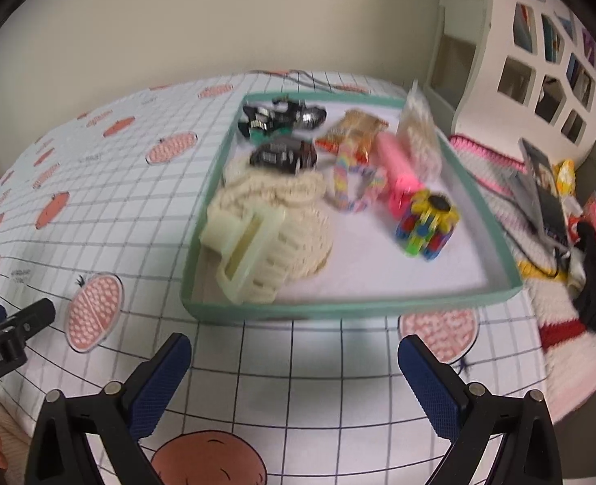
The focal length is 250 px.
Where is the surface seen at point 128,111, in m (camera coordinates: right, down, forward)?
(-0.355, -0.288, 0.387)

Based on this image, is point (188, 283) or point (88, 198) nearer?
point (188, 283)

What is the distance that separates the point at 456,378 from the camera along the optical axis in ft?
0.21

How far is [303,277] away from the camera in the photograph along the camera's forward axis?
0.498 ft

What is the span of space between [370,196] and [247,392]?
0.532ft

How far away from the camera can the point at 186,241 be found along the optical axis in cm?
17.8

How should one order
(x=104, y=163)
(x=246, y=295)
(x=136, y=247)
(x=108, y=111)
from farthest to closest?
1. (x=108, y=111)
2. (x=104, y=163)
3. (x=136, y=247)
4. (x=246, y=295)

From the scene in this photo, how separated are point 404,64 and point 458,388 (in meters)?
0.66

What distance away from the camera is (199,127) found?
29.5 cm

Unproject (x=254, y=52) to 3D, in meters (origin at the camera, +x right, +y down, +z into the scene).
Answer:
(-0.096, -0.448, 0.454)

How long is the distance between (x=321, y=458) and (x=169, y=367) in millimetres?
92

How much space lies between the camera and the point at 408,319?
0.14 m

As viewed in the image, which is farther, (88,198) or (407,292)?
(88,198)

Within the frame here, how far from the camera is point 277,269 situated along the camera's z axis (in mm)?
124

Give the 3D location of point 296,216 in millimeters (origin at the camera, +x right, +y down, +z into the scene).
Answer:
(-1, -17, 158)

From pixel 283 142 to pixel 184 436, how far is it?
19.6cm

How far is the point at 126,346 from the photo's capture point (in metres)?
0.13

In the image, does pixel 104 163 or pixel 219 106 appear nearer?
pixel 104 163

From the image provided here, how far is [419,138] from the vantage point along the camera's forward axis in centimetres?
18.8

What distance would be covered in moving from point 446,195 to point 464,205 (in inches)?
0.84

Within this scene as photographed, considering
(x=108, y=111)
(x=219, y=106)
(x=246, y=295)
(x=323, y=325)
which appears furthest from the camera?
(x=108, y=111)

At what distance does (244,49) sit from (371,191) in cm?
52.0

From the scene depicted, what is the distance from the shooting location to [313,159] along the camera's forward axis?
0.608ft
